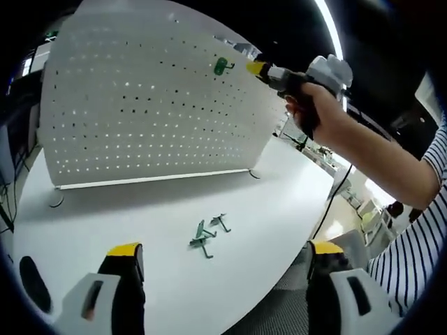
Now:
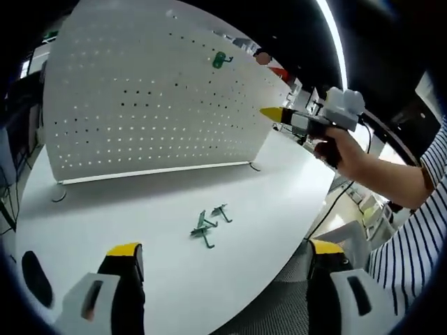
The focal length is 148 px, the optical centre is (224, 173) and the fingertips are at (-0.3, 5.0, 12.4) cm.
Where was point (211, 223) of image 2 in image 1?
[210, 233]
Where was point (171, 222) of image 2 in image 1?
[170, 231]
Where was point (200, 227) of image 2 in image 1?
[199, 237]
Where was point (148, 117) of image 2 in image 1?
[147, 124]
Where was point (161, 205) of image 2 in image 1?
[160, 214]
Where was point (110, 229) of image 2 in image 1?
[109, 236]
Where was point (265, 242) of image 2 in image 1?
[264, 251]
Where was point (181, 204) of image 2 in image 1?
[180, 213]
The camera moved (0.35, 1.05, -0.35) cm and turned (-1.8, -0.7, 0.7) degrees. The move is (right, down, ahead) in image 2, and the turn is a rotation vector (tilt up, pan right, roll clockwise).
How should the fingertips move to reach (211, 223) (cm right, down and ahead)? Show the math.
In image 1: (210, 233)
Lens distortion: small
With the camera's turn undone = (210, 233) rotated by (1.8, 0.7, -0.7) degrees = (213, 228)
Disparity in y = 228 - 223 = 5 px, too small to triangulate
Depth ≈ 30.0 cm
Right of the camera ≈ -2.8 cm
Down from the camera ≈ 10.5 cm
Offset = (right, down, depth) - fingertips = (-2.8, 10.5, 30.0) - (-0.3, 5.0, 12.4) = (-2.5, 5.5, 17.6) cm
If I closed now, would that point be between the fingertips? no
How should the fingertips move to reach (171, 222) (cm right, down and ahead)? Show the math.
In image 1: (170, 231)
Lens distortion: small
With the camera's turn undone = (170, 231) rotated by (1.8, 0.7, -0.7) degrees = (173, 226)
Disparity in y = 226 - 222 = 4 px, too small to triangulate
Depth ≈ 27.1 cm
Right of the camera ≈ -10.6 cm
Down from the camera ≈ 9.6 cm
Offset = (right, down, depth) - fingertips = (-10.6, 9.6, 27.1) - (-0.3, 5.0, 12.4) = (-10.3, 4.6, 14.7) cm
If I closed now, would that point be between the fingertips? no
